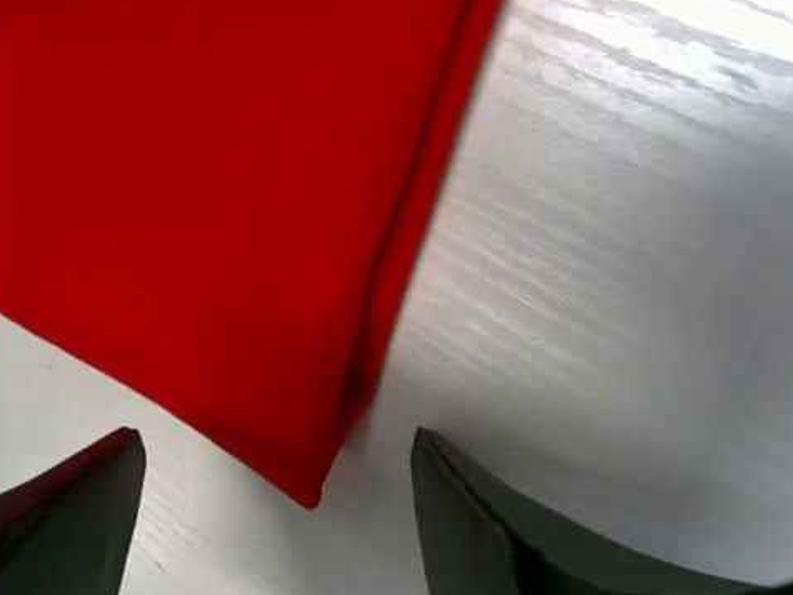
the cloth at column 177, row 165 left/right from fingers: left: 25 mm
the cloth at column 177, row 165 ahead of fingertips along the gripper's axis: 56 mm
